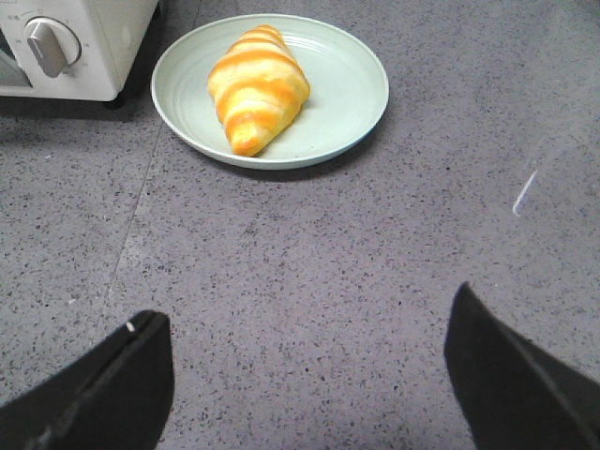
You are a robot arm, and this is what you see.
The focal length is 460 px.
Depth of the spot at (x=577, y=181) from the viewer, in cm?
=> About 36.8 cm
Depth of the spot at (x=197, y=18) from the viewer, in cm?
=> About 49.4 cm
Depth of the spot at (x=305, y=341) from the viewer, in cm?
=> About 28.0 cm
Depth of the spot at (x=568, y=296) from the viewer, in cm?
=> About 30.4 cm
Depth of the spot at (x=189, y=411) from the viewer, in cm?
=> About 25.4 cm
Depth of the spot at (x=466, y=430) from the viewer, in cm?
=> About 25.3 cm
